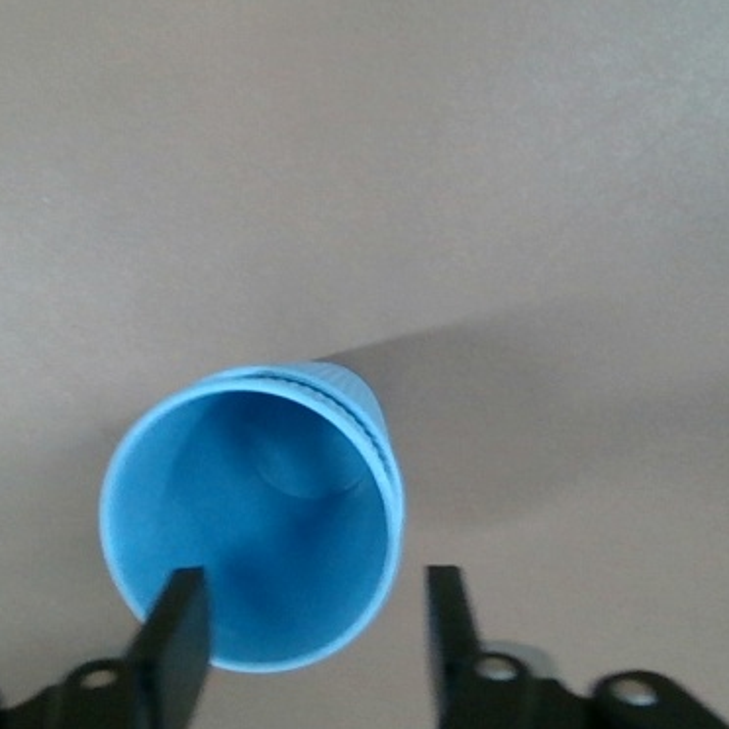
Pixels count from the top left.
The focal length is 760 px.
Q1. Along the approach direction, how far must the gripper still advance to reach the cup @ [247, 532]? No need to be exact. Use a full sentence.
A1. Moving straight along its axis, the tool tip reaches the level of the cup @ [247, 532] after 9 centimeters.

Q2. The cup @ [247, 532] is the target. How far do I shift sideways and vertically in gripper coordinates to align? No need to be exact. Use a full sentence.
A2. Aligning the claw with the cup @ [247, 532] in the gripper frame takes 3 centimeters to the left and 2 centimeters down.

